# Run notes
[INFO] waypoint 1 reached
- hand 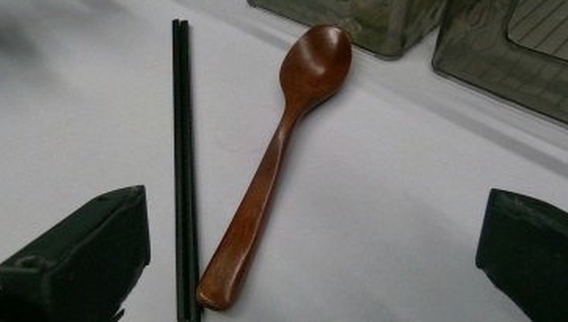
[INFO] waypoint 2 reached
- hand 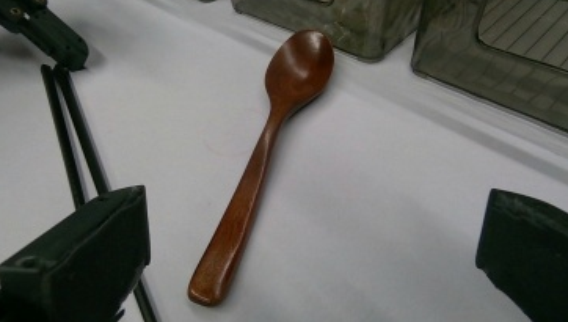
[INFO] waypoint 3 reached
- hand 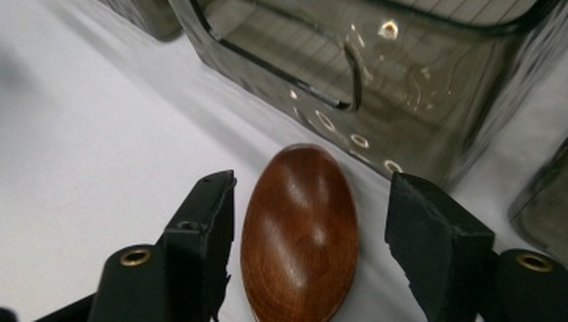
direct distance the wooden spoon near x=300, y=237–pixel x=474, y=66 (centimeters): 6.8
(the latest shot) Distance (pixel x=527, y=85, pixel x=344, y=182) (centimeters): 6.9
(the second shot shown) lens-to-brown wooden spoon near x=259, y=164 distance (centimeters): 17.3
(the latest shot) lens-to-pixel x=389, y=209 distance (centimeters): 9.8
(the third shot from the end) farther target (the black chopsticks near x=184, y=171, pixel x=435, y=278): black chopsticks near x=184, y=171
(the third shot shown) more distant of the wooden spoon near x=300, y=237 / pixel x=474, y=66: wooden spoon near x=300, y=237
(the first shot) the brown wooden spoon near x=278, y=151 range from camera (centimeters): 17.0
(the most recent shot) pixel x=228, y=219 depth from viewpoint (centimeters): 8.7
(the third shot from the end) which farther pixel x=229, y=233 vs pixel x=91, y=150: pixel x=91, y=150
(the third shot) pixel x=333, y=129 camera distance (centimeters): 13.3
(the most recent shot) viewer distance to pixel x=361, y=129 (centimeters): 11.8
